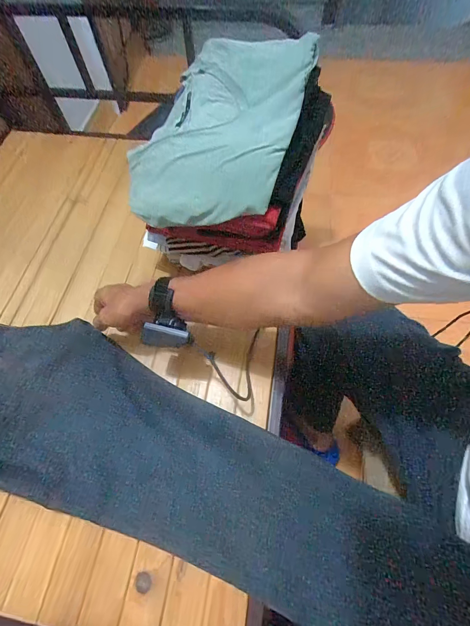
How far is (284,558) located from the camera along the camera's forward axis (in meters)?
0.392

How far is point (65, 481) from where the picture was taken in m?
0.439

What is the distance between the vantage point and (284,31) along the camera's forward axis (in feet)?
1.879

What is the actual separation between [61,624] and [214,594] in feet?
0.610

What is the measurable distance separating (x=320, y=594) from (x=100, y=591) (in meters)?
0.271

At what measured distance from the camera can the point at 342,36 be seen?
518 mm

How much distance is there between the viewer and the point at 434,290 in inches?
9.83

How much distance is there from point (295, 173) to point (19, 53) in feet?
2.827

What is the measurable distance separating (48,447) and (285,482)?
343 mm

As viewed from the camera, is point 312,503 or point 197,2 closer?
point 312,503

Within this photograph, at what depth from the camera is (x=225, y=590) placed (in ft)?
1.252

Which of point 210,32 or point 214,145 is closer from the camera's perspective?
point 214,145

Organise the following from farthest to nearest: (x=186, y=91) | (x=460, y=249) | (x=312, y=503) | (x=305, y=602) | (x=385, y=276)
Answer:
(x=186, y=91) > (x=312, y=503) > (x=305, y=602) > (x=385, y=276) > (x=460, y=249)

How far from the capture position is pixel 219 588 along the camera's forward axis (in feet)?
1.263

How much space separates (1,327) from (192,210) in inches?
15.62

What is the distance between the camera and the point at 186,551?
0.399 metres

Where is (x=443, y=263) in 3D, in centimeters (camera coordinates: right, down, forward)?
(15.1, -3.5, 22.8)

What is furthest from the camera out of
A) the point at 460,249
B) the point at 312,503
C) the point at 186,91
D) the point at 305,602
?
the point at 186,91

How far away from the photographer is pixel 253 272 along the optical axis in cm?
37.7

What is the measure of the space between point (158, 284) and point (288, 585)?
0.404 meters

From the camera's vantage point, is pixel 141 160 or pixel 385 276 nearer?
pixel 385 276

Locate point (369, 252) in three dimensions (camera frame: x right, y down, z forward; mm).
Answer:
(111, -50, 261)

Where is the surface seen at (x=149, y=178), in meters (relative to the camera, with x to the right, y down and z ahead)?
(-0.118, -0.186, 0.437)
